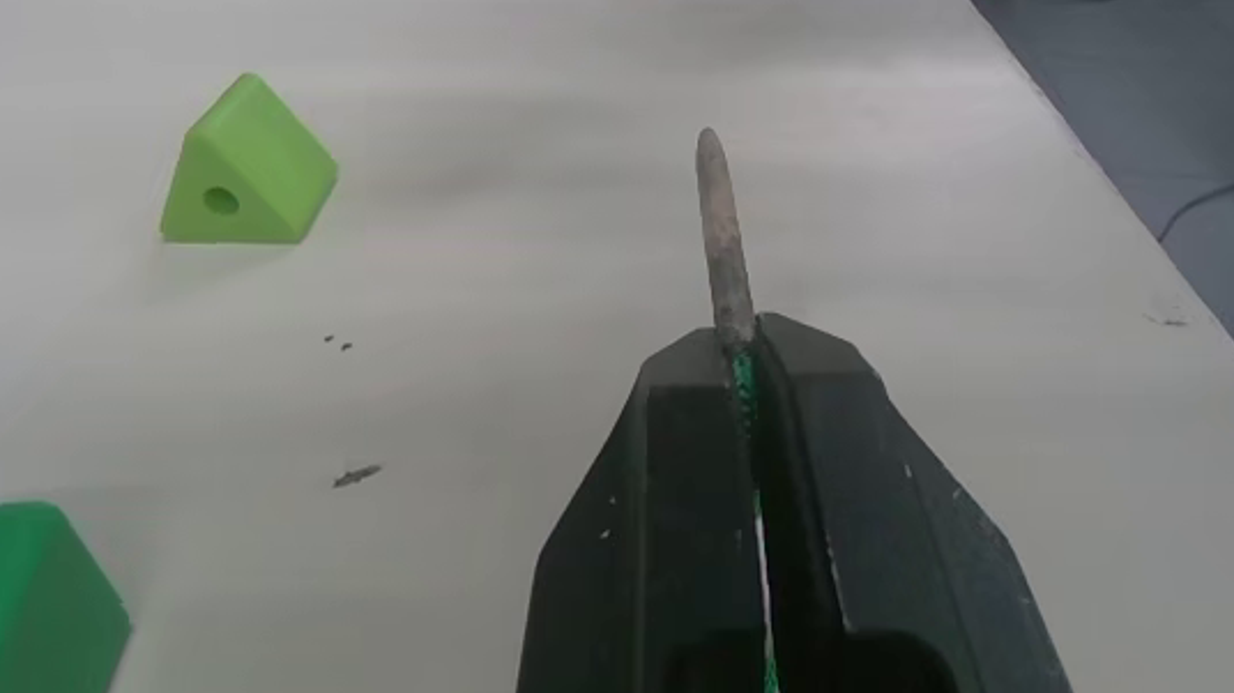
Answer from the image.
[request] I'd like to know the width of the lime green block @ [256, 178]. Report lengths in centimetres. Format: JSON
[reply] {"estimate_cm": 3.1}
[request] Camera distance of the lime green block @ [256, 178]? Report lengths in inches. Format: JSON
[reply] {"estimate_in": 7.7}
